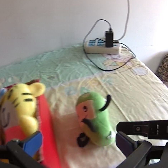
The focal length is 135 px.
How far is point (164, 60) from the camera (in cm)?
88.3
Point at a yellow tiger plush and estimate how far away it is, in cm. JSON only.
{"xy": [23, 105], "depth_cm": 21.3}
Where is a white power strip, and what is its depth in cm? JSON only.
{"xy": [102, 47], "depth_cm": 56.8}
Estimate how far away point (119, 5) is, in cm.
57.1
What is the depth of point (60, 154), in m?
0.30
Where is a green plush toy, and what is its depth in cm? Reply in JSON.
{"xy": [95, 118], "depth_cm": 27.9}
